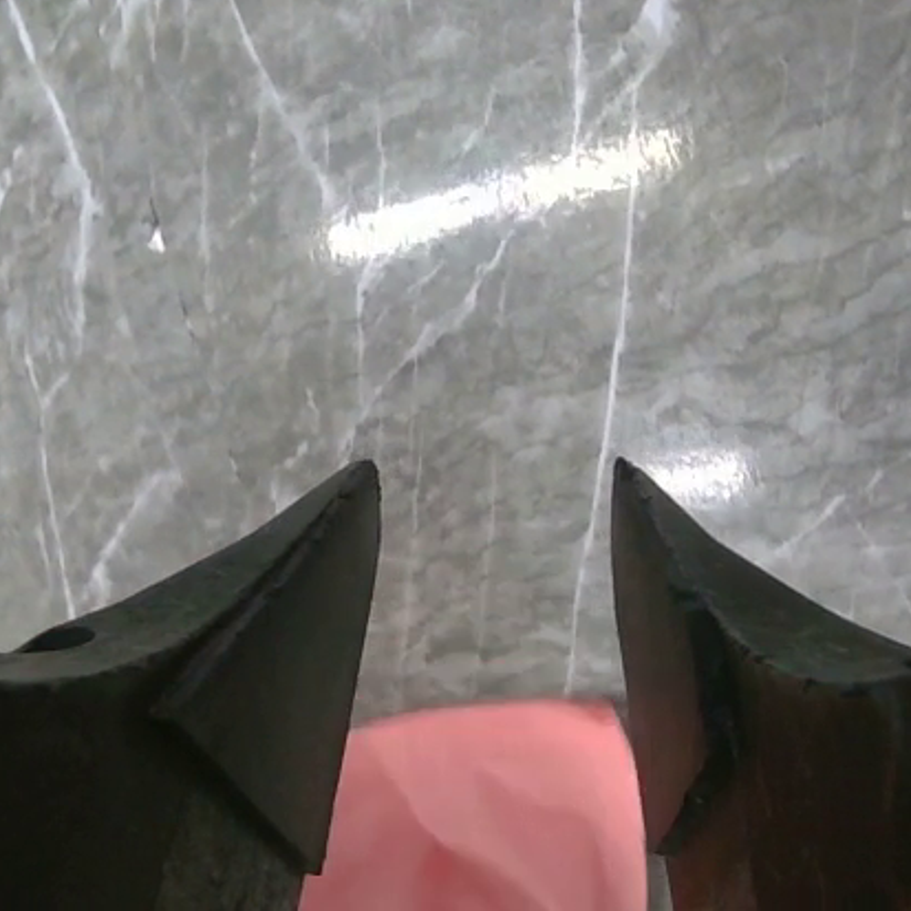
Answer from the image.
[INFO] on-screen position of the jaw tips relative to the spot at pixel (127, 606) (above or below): above
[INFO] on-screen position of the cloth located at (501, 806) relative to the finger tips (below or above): below
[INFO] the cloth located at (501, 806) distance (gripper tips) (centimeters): 29
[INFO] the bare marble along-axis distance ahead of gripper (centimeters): 14
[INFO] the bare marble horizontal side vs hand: right
